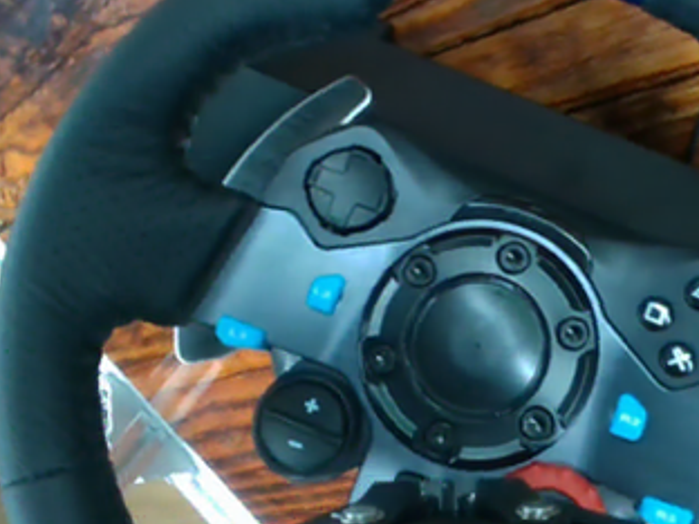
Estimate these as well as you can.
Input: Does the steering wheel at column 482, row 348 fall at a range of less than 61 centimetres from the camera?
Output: yes
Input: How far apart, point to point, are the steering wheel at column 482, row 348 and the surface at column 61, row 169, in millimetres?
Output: Roughly 130 millimetres in a straight line.
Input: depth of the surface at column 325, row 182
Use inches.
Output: Somewhere near 11.9 inches.
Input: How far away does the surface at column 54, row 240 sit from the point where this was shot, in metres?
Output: I'd say 0.296 metres.
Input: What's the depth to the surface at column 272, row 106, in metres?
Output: It's about 0.375 metres away.
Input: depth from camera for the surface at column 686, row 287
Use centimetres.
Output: It's roughly 27.8 centimetres from the lens.
